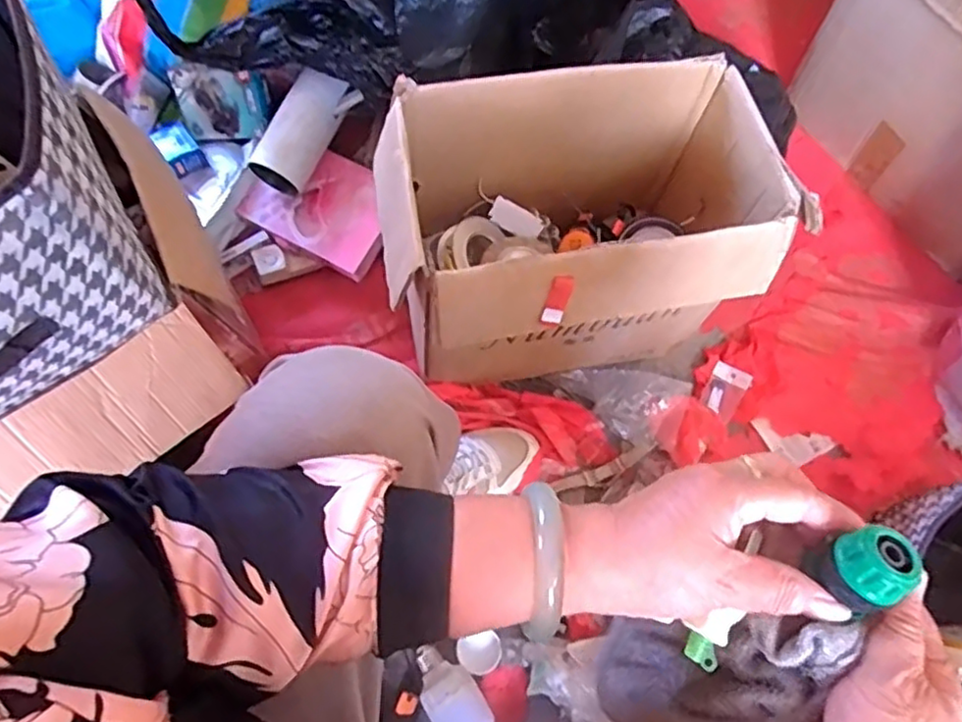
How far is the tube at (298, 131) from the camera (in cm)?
88.3
